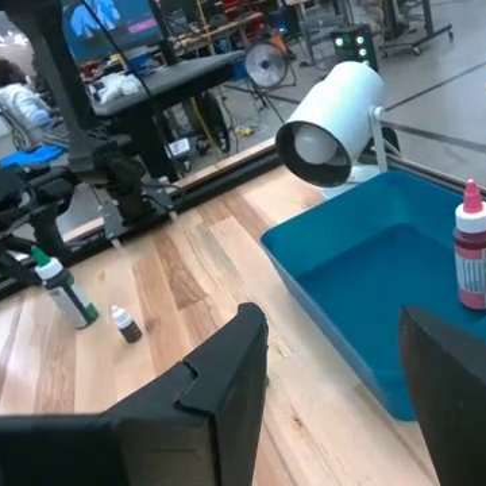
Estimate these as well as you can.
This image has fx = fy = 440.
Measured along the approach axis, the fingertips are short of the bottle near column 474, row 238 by 236 millimetres.
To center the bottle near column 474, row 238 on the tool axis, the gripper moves 135 millimetres right and 62 millimetres down.
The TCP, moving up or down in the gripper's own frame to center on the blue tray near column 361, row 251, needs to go 136 millimetres down.
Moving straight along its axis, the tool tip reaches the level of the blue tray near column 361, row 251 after 395 millimetres.
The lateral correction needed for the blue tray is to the right.
